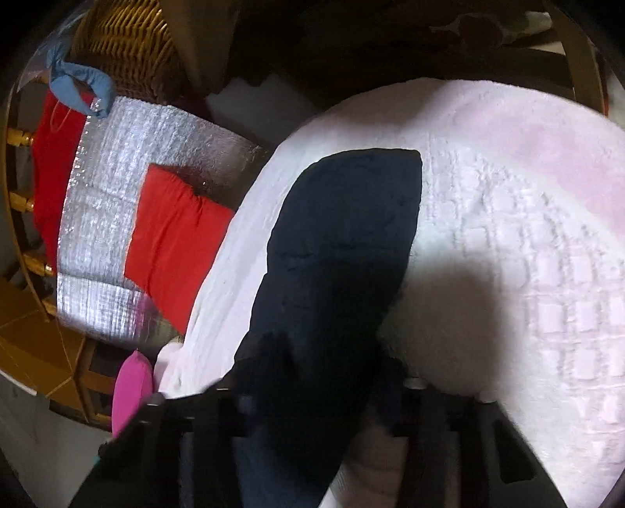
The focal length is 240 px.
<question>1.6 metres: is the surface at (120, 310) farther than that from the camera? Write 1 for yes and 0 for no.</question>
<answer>0</answer>
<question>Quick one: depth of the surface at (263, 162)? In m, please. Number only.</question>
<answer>0.675</answer>
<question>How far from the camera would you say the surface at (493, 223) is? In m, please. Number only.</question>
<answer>0.096</answer>
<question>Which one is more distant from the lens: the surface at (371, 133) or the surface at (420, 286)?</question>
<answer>surface at (371, 133)</answer>
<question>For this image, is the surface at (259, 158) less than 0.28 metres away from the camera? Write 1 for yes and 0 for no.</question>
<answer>0</answer>
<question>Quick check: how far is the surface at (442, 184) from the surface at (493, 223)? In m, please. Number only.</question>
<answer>0.045</answer>
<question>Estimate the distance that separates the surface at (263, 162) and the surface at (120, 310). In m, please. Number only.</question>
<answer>0.805</answer>
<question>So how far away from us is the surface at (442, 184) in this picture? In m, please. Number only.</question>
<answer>0.127</answer>
